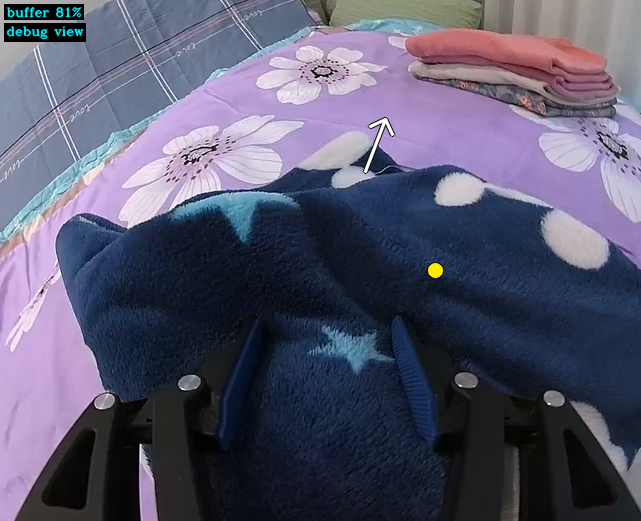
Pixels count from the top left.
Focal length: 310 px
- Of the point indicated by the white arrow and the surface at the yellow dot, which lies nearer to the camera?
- the surface at the yellow dot
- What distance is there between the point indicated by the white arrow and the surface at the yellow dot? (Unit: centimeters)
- 24.9 centimetres
